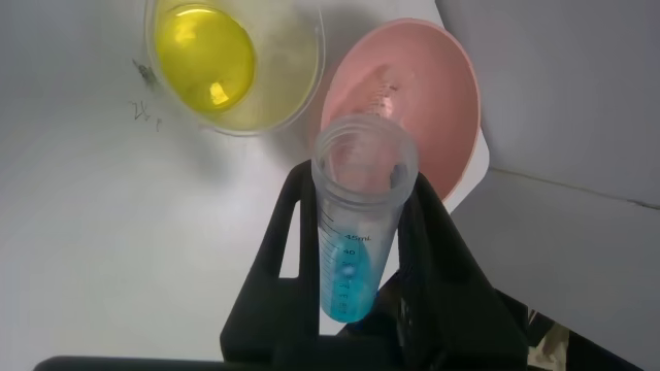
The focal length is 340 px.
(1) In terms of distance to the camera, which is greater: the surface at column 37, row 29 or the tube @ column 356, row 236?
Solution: The surface at column 37, row 29, I'd say.
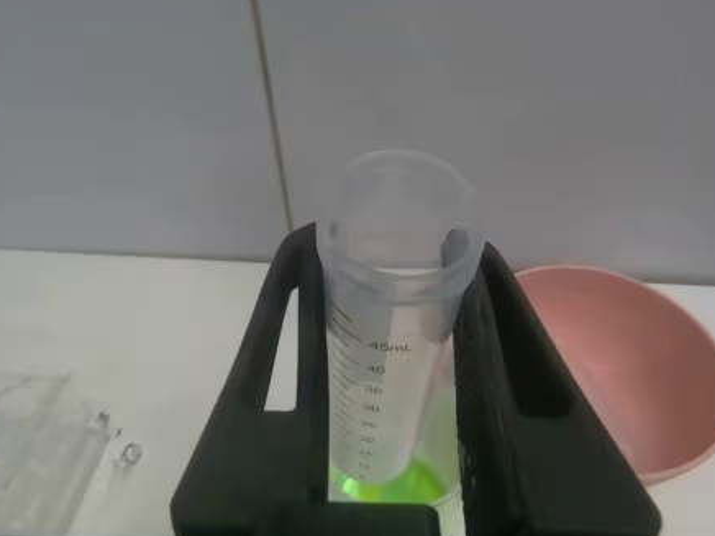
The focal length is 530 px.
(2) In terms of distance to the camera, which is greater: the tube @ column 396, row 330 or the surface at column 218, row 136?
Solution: The surface at column 218, row 136, I'd say.
